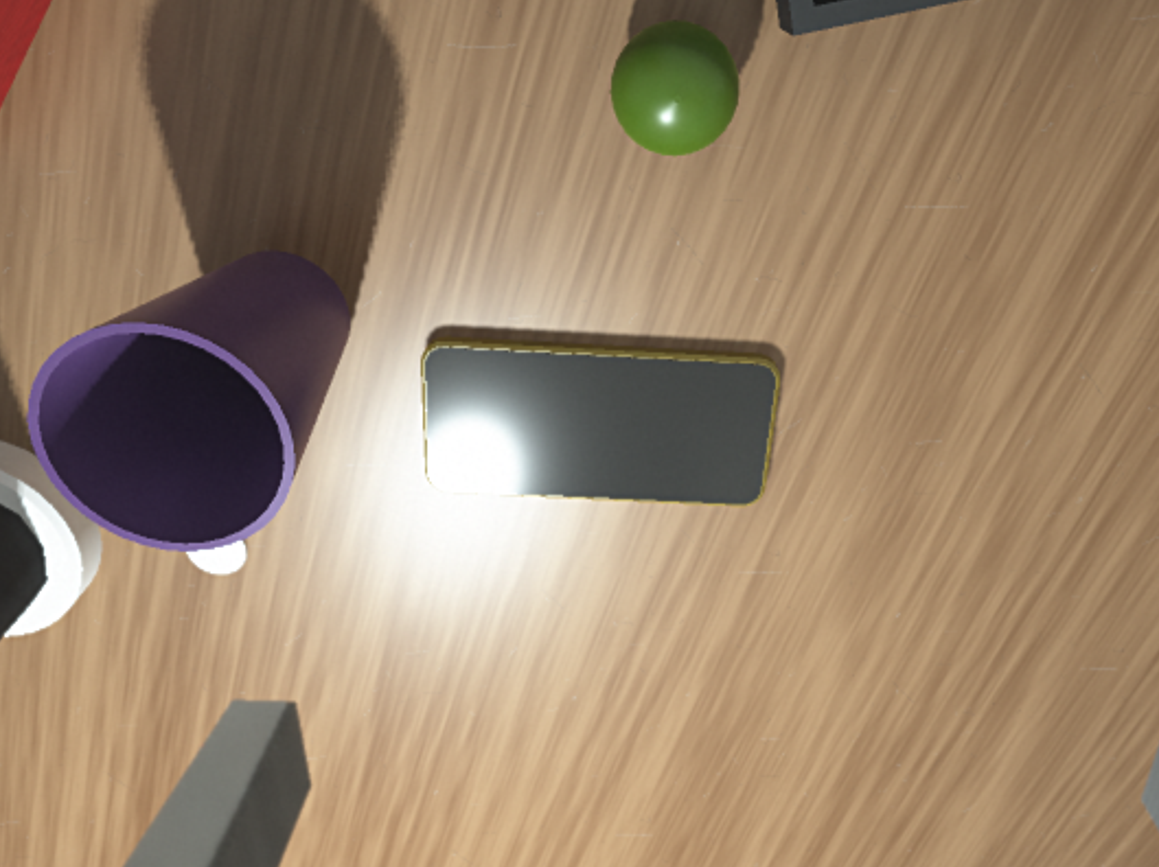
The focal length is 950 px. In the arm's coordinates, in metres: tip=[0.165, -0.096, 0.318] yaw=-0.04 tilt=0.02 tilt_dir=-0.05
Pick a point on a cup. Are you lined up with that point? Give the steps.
Cup: at (185, 410)
Going straight down, the gripper lands at: (658, 183)
Error right in the picture ~ -0.167 m
Error up in the picture ~ -0.071 m
Picture right, in the arm's axes = (cos(yaw), sin(yaw)) = (cos(-0.04), sin(-0.04)) = (0.999, -0.040)
Picture up, in the arm's axes = (-sin(yaw), cos(yaw)) = (0.040, 0.999)
Move = error right * picture right + error up * picture up = -0.167 * (0.999, -0.040) + (-0.071) * (0.040, 0.999) = (-0.170, -0.064) m
New position = tip + move = (0.165, -0.096) + (-0.170, -0.064) = (-0.005, -0.160) m
Distance to move = sqrt((-0.170)**2 + (-0.064)**2) = 0.182 m
Lined up (within 0.02 m)? 0.182 >= 0.02, so no
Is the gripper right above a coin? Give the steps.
Coin: at (222, 559)
Going straight down, the gripper lands at: (658, 183)
Error right in the picture ~ -0.189 m
Error up in the picture ~ -0.166 m
Picture right, in the arm's axes = (cos(yaw), sin(yaw)) = (cos(-0.04), sin(-0.04)) = (0.999, -0.040)
Picture up, in the arm's axes = (-sin(yaw), cos(yaw)) = (0.040, 0.999)
Move = error right * picture right + error up * picture up = -0.189 * (0.999, -0.040) + (-0.166) * (0.040, 0.999) = (-0.195, -0.158) m
New position = tip + move = (0.165, -0.096) + (-0.195, -0.158) = (-0.030, -0.254) m
Distance to move = sqrt((-0.195)**2 + (-0.158)**2) = 0.251 m
Lined up (within 0.02 m)? 0.251 >= 0.02, so no
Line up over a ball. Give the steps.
Ball: at (675, 88)
Going straight down, the gripper lands at: (658, 183)
Error right in the picture ~ 0.003 m
Error up in the picture ~ 0.039 m
Picture right, in the arm's axes = (cos(yaw), sin(yaw)) = (cos(-0.04), sin(-0.04)) = (0.999, -0.040)
Picture up, in the arm's axes = (-sin(yaw), cos(yaw)) = (0.040, 0.999)
Move = error right * picture right + error up * picture up = 0.003 * (0.999, -0.040) + 0.039 * (0.040, 0.999) = (0.005, 0.039) m
New position = tip + move = (0.165, -0.096) + (0.005, 0.039) = (0.170, -0.057) m
Distance to move = sqrt(0.005**2 + 0.039**2) = 0.039 m
Lined up before the move (within 0.02 m)? 0.039 >= 0.02, so no
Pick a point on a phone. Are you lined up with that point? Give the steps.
Phone: at (597, 421)
Going straight down, the gripper lands at: (658, 183)
Error right in the picture ~ -0.023 m
Error up in the picture ~ -0.094 m
Picture right, in the arm's axes = (cos(yaw), sin(yaw)) = (cos(-0.04), sin(-0.04)) = (0.999, -0.040)
Picture up, in the arm's axes = (-sin(yaw), cos(yaw)) = (0.040, 0.999)
Move = error right * picture right + error up * picture up = -0.023 * (0.999, -0.040) + (-0.094) * (0.040, 0.999) = (-0.027, -0.093) m
New position = tip + move = (0.165, -0.096) + (-0.027, -0.093) = (0.138, -0.189) m
Distance to move = sqrt((-0.027)**2 + (-0.093)**2) = 0.097 m
Lined up (within 0.02 m)? 0.097 >= 0.02, so no
